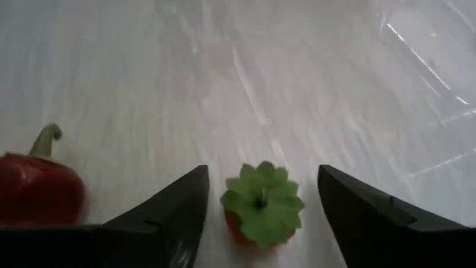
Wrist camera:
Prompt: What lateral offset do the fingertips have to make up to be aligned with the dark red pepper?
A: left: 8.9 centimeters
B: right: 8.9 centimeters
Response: A

